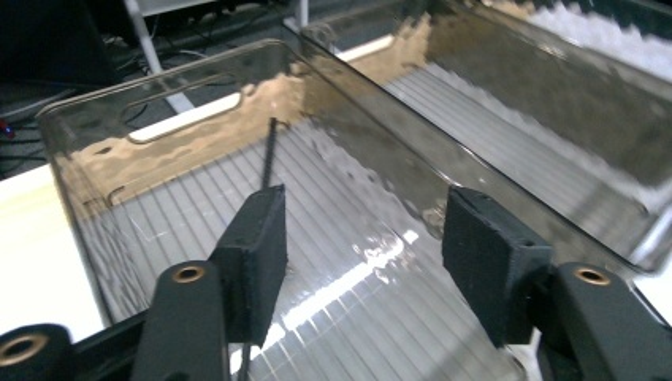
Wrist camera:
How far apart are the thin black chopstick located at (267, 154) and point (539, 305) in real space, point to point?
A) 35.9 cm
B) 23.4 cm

B)

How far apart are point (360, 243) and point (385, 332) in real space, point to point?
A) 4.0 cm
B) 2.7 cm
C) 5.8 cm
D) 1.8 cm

C)

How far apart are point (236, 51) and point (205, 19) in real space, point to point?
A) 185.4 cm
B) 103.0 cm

A)

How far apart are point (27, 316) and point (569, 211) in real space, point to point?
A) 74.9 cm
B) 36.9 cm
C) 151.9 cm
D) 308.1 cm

B)

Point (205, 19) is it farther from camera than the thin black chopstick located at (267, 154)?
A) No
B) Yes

B)

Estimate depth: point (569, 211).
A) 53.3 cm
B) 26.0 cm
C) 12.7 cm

B)

